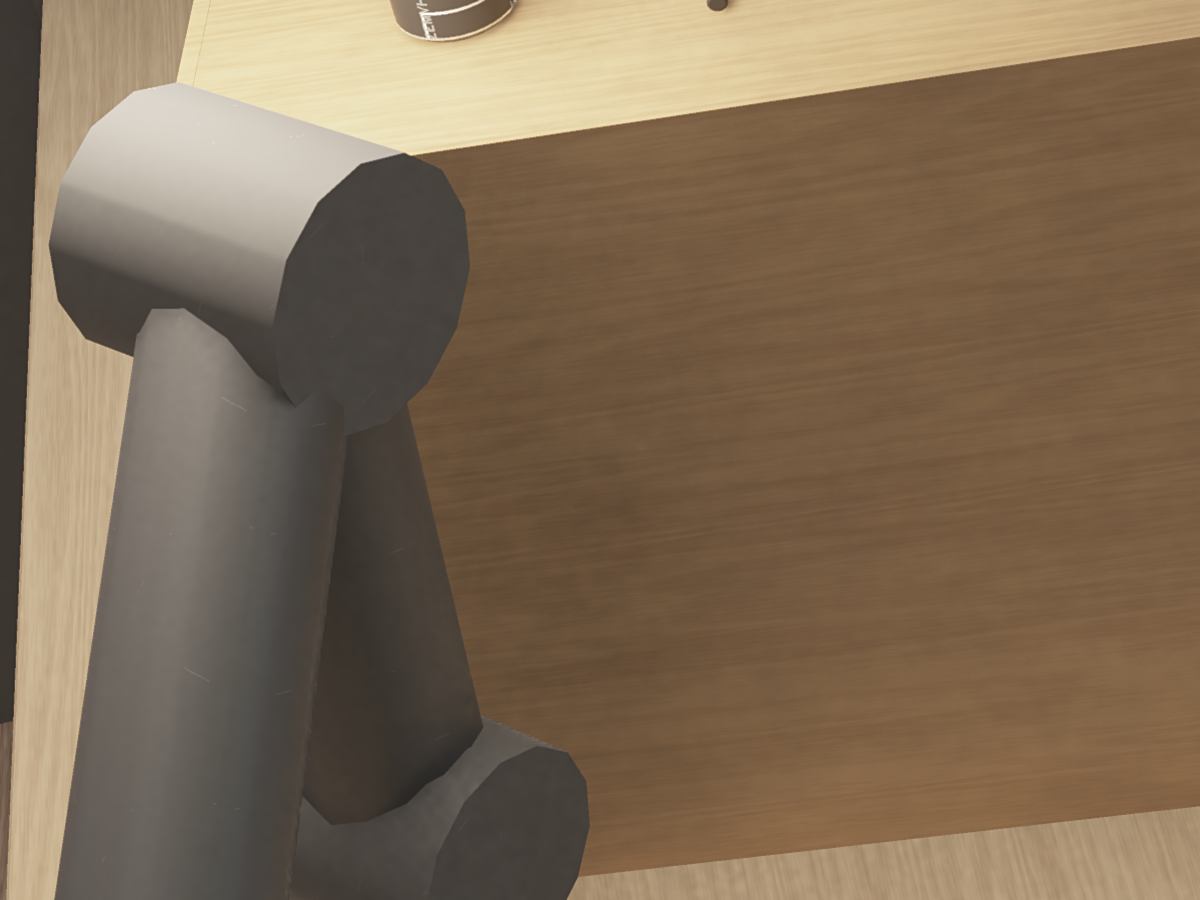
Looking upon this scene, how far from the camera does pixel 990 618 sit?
1478 mm

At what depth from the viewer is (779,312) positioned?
4.477 feet

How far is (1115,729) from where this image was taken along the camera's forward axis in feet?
4.998

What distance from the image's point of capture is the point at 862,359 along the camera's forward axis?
1.380 meters

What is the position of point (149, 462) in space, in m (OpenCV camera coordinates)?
(-0.158, 0.004, 1.174)

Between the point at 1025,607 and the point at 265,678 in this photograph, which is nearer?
the point at 265,678

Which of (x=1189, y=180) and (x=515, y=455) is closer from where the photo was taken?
(x=1189, y=180)

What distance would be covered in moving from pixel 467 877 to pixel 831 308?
0.898 ft

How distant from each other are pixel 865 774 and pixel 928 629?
98 mm

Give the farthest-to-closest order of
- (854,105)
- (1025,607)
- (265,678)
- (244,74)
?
1. (1025,607)
2. (244,74)
3. (854,105)
4. (265,678)

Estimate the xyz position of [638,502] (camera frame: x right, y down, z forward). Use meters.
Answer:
(0.017, 0.023, 1.438)

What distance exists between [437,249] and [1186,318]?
33.1cm

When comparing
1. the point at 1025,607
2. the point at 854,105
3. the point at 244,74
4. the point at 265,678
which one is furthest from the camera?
the point at 1025,607

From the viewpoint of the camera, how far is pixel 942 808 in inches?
61.53

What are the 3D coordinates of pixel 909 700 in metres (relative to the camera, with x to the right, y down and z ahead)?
(0.140, 0.113, 1.515)

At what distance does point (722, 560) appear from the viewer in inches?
57.46

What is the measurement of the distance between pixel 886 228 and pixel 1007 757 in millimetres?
316

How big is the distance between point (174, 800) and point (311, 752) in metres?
0.204

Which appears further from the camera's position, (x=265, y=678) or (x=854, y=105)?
(x=854, y=105)

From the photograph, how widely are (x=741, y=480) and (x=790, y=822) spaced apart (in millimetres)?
220

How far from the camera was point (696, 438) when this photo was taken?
1412mm

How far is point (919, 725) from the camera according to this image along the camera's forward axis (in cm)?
152.6

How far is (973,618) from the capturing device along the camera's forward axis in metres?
1.479
